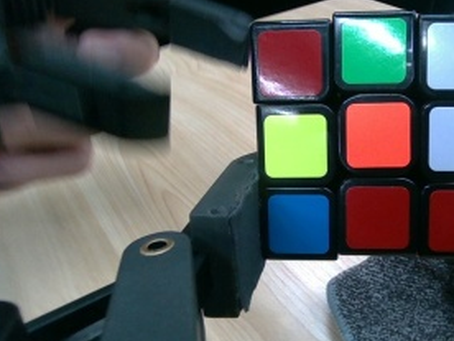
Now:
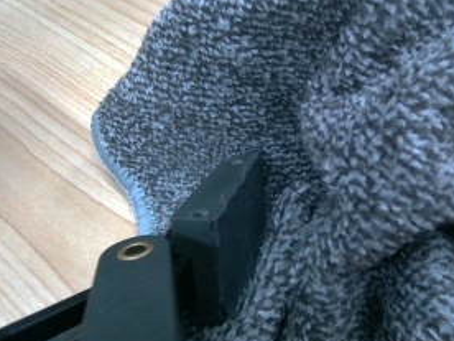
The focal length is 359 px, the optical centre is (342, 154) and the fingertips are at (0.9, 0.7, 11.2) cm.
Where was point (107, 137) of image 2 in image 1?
[341, 298]
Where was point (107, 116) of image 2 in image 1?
[344, 286]
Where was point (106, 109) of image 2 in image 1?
[343, 282]
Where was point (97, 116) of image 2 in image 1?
[335, 285]
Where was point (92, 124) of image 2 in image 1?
[329, 289]
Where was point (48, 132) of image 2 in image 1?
[292, 292]
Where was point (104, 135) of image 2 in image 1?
[338, 297]
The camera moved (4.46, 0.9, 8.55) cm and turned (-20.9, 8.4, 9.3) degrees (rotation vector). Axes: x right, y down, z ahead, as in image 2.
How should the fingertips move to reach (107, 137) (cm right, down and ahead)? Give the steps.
Match in image 1: (341, 298)
Lens distortion: small
Corrected for the turn = (341, 298) rotated by (20.9, -8.4, -9.3) degrees = (301, 163)
Shift in x = 301 - 107 = 194 px
Pixels from centre = 301 - 342 = -41 px
Depth = (focal length · move right - pixels from centre · move ahead) / shift = (359 · 4.46 - (-41) · 8.55) / 194 = (1601.14 - (-350.55)) / 194 = 1951.69 / 194 = 10.1 cm
Right of the camera = (x - centre x) · depth / focal length = (107 - 342) · 10.1 / 359 = -6.6 cm
Down from the camera = (y - centre y) · depth / focal length = (137 - 154) · 10.1 / 359 = -0.5 cm
From the fingertips = (right, down, depth) - fingertips = (-6.6, -0.5, 10.1) - (0.9, 0.7, 11.2) = (-7.5, -1.2, -1.1) cm
Would closing now pinch that exact spot? no
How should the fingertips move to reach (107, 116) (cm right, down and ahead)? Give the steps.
Match in image 1: (344, 286)
Lens distortion: small
Corrected for the turn = (344, 286) rotated by (20.9, -8.4, -9.3) degrees = (302, 153)
Shift in x = 302 - 107 = 195 px
Pixels from centre = 302 - 342 = -40 px
Depth = (focal length · move right - pixels from centre · move ahead) / shift = (359 · 4.46 - (-40) · 8.55) / 195 = (1601.14 - (-342)) / 195 = 1943.14 / 195 = 10.0 cm
Right of the camera = (x - centre x) · depth / focal length = (107 - 342) · 10.0 / 359 = -6.5 cm
Down from the camera = (y - centre y) · depth / focal length = (116 - 154) · 10.0 / 359 = -1.1 cm
From the fingertips = (right, down, depth) - fingertips = (-6.5, -1.1, 10.0) - (0.9, 0.7, 11.2) = (-7.4, -1.8, -1.2) cm
Would closing now pinch that exact spot? no
